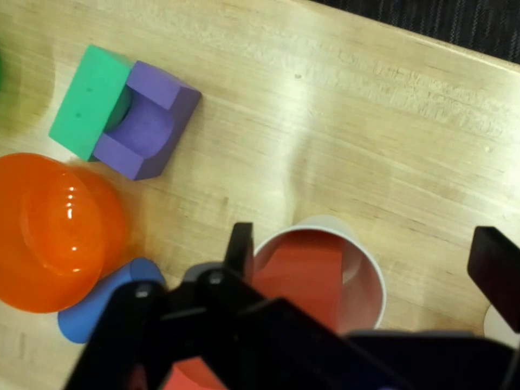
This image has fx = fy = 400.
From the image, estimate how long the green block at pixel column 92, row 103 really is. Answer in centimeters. 7.8
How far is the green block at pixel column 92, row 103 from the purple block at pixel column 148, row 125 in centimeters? 4.0
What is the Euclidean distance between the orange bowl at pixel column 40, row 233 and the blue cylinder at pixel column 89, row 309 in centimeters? 9.1
